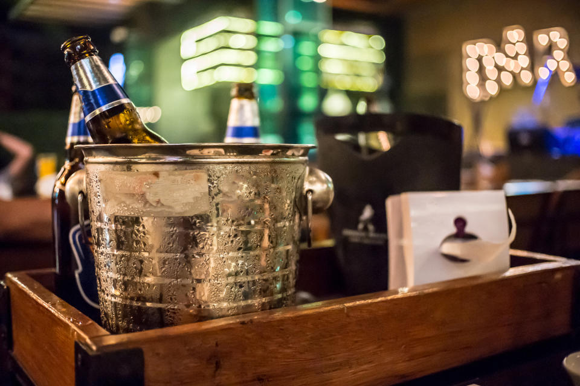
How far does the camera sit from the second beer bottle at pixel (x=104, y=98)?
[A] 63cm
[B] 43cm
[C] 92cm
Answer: [A] 63cm
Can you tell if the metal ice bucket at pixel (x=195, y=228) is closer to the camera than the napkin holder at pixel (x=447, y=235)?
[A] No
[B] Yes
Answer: [B] Yes
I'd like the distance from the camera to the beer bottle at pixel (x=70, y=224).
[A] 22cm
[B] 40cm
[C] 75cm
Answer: [C] 75cm
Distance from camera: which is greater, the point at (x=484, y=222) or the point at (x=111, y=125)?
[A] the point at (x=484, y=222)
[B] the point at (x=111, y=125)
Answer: [A] the point at (x=484, y=222)
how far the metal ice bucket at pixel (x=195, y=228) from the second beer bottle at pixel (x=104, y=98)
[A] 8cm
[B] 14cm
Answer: [B] 14cm
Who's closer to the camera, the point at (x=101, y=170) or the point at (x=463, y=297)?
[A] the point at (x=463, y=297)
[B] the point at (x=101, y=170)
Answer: [B] the point at (x=101, y=170)
